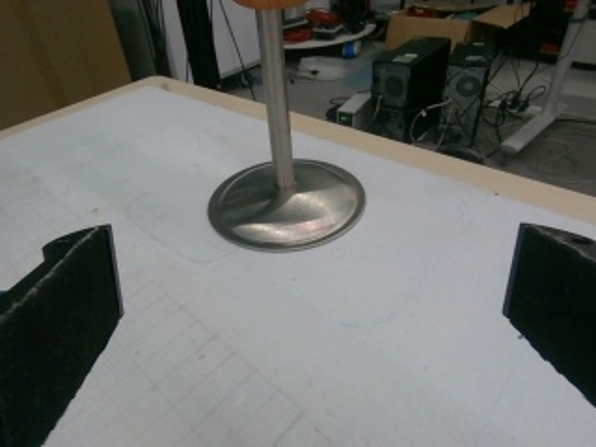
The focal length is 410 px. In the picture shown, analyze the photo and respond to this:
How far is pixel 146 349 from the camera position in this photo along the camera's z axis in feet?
0.854

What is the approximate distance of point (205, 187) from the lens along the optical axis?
416 millimetres

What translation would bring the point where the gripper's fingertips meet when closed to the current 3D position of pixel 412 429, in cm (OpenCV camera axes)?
(5.9, 10.0, 10.1)

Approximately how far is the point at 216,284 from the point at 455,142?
163.7 centimetres

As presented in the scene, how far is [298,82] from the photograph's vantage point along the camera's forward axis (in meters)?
2.567

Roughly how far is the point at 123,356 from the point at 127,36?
7.701 ft

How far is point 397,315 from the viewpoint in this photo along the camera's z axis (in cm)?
27.2

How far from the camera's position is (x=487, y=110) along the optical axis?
198.9 centimetres

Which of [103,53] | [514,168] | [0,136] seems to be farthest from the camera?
[103,53]

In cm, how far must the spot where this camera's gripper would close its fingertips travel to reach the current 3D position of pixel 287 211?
25.0

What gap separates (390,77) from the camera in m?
1.625

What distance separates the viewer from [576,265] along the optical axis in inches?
3.01

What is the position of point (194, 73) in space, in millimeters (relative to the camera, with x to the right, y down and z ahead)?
(-388, -561, 1486)

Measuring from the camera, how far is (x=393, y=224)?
1.138 ft

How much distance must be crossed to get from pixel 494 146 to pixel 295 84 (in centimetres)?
129.2

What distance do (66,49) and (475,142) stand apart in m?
1.817

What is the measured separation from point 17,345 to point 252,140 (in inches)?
17.99

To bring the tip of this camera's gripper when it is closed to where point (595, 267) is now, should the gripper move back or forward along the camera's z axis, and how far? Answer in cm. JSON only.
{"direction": "back", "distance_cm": 4.0}

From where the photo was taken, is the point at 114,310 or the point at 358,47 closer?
the point at 114,310

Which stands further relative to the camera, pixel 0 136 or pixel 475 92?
pixel 475 92

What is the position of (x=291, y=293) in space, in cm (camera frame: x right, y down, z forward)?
(-0.5, 5.0, 29.3)

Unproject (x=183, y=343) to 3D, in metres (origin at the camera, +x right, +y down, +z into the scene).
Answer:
(-0.076, 0.079, 0.262)

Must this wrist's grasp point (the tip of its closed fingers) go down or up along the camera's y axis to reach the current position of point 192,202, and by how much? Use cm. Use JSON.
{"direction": "up", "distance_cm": 2.8}

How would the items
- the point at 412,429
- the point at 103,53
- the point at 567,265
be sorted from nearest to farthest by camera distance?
1. the point at 567,265
2. the point at 412,429
3. the point at 103,53

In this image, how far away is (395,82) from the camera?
1622 millimetres

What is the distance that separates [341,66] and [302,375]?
2.740 m

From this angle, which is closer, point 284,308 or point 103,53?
point 284,308
